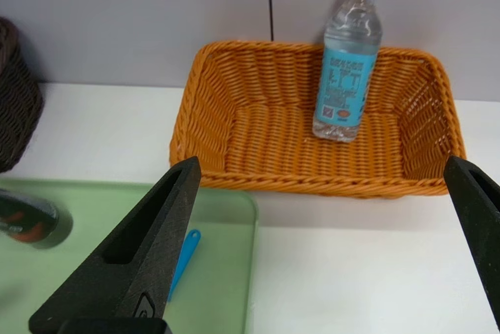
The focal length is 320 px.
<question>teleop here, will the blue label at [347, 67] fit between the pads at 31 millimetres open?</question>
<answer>no</answer>
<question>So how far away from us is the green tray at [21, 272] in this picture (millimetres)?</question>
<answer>Roughly 342 millimetres.</answer>
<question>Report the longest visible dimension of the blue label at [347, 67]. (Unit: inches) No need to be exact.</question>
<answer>It measures roughly 3 inches.</answer>
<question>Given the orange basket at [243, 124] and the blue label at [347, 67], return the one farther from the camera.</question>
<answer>The orange basket is further away.</answer>
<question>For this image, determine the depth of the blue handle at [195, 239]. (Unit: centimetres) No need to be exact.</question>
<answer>Around 34 centimetres.</answer>
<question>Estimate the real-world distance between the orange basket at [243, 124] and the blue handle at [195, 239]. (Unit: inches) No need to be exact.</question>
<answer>They're about 7 inches apart.</answer>
